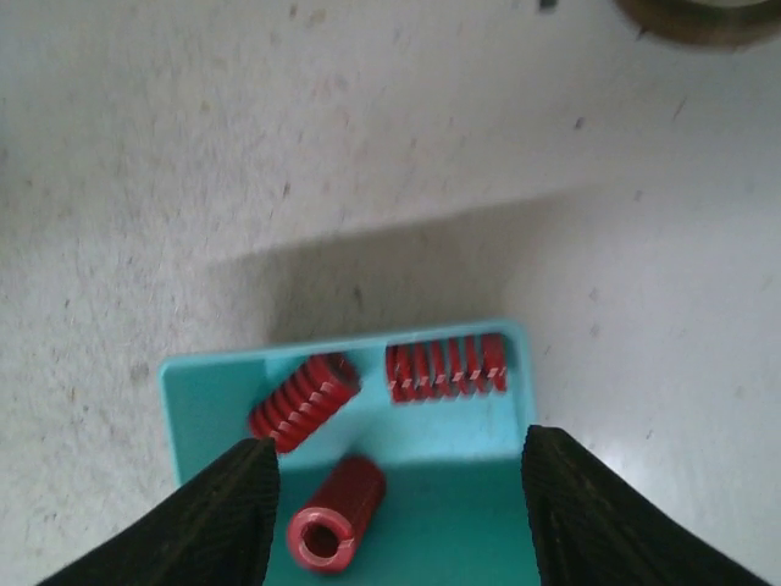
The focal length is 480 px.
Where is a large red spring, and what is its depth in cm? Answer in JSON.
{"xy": [315, 391], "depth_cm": 21.6}
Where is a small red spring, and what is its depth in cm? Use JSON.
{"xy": [326, 531], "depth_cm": 20.5}
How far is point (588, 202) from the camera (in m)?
0.21
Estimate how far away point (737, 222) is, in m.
0.20
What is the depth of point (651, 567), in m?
0.05
